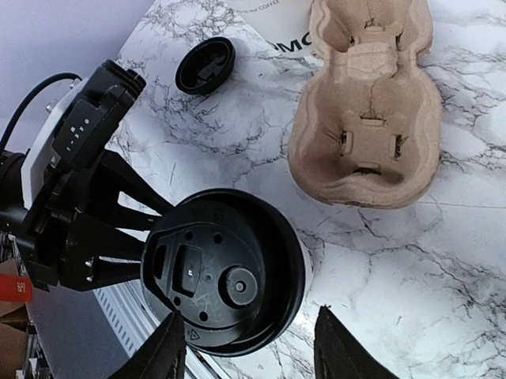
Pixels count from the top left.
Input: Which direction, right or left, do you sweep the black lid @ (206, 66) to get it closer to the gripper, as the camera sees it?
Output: Right
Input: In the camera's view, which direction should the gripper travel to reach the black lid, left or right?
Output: Left
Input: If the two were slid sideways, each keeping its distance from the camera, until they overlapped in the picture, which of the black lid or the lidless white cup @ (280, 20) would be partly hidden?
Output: The black lid
